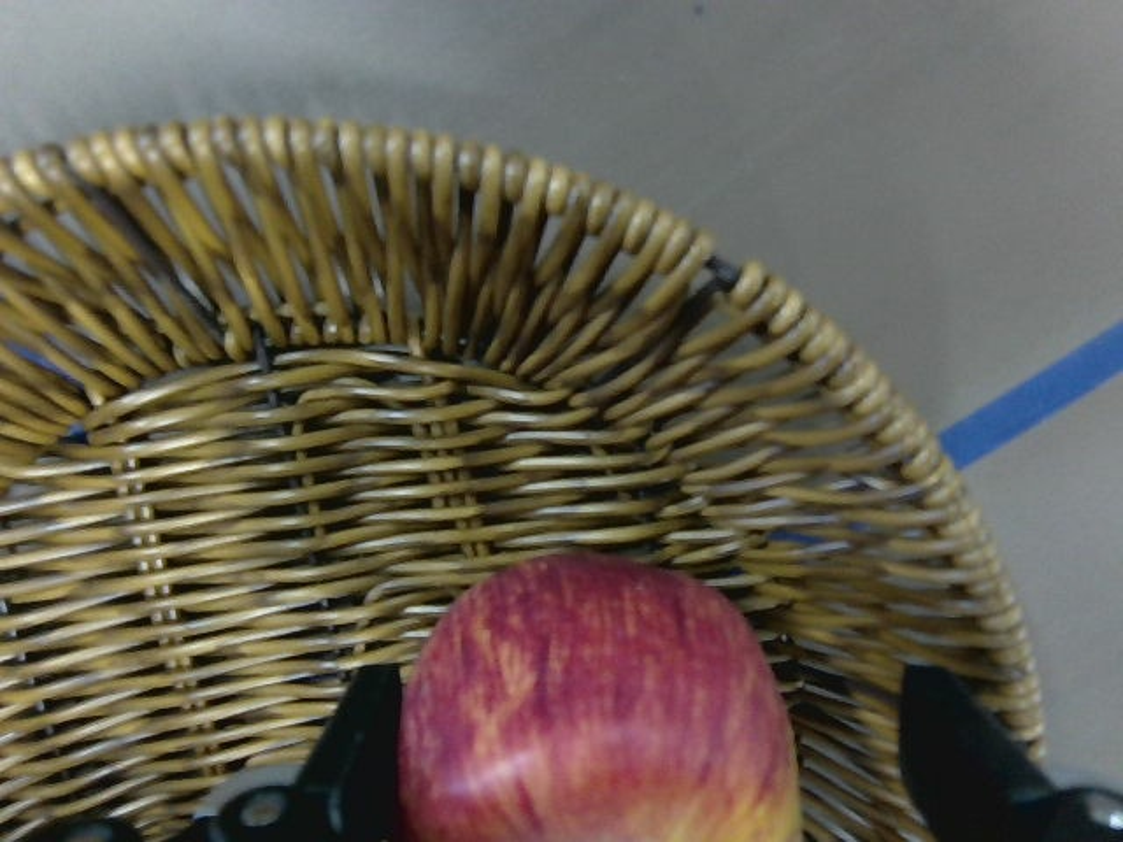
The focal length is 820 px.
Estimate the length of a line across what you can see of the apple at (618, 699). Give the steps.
True size ≈ 5.9 cm
Edges: (404, 699), (783, 699)
Size in pixels = 783 - 404 = 379 px
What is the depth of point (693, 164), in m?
0.161
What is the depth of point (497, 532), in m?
0.175
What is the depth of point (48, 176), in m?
0.115
